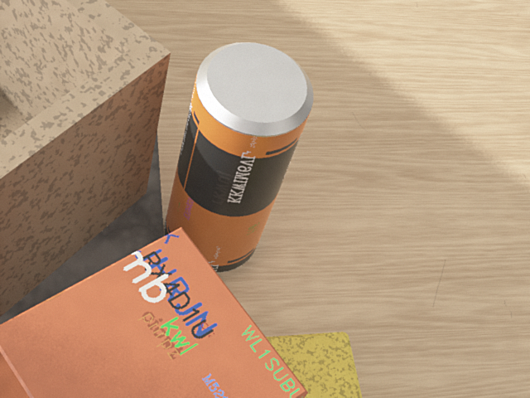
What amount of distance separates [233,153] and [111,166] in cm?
7.8

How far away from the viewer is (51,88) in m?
0.478

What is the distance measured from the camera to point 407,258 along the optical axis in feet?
1.723

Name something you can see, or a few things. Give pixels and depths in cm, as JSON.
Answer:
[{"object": "can", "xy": [237, 149], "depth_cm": 39.4}]

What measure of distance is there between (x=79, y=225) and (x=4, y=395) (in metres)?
0.176

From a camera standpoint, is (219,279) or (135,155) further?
(135,155)

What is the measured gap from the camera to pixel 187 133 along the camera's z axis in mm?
417

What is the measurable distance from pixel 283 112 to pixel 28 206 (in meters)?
0.120

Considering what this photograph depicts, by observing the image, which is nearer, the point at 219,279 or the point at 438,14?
the point at 219,279

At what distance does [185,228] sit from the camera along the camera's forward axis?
0.462 meters

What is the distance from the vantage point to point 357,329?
49.3cm

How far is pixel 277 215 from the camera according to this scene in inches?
20.58

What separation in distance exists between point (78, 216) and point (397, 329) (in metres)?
0.185

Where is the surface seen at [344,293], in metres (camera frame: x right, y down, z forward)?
(0.045, 0.053, 0.504)

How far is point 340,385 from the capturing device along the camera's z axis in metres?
0.429

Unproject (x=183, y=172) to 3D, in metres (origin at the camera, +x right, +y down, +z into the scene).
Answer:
(-0.040, -0.013, 0.435)

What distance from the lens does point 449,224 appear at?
545 mm

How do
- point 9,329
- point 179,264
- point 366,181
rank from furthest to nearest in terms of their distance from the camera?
point 366,181 → point 179,264 → point 9,329
